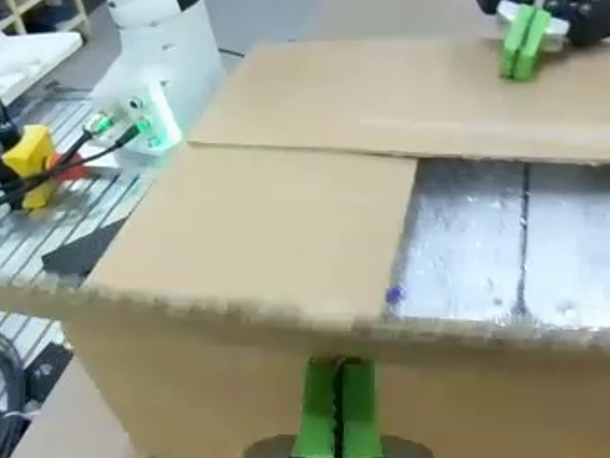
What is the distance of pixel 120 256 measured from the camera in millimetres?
274

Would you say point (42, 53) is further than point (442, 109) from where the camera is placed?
Yes

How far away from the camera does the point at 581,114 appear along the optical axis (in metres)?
0.294

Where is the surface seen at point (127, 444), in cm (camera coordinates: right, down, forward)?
(-9.1, 11.1, 31.7)

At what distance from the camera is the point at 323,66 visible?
0.376 meters

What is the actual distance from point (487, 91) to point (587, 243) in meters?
0.098

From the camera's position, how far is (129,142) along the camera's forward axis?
76.2cm

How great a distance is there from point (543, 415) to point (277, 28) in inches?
110.80

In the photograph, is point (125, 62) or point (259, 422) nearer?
point (259, 422)

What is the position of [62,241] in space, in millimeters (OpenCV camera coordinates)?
(-275, 15, 710)

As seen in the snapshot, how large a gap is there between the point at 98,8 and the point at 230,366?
13.093ft

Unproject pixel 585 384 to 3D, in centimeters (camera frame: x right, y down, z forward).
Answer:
(8.5, 4.8, 18.4)

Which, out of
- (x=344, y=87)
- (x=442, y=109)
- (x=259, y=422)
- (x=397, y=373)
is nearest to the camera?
(x=397, y=373)

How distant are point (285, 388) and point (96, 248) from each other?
0.485 meters

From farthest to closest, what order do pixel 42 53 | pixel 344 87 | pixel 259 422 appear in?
pixel 42 53 → pixel 344 87 → pixel 259 422

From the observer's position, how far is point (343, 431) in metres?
0.120

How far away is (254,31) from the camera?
2.834 metres

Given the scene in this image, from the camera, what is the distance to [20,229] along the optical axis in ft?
2.439

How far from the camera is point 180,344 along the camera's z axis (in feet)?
0.746

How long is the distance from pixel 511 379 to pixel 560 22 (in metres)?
0.220

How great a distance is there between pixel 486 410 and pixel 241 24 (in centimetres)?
292.1

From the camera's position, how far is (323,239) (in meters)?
0.262

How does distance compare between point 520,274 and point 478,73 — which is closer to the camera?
point 520,274
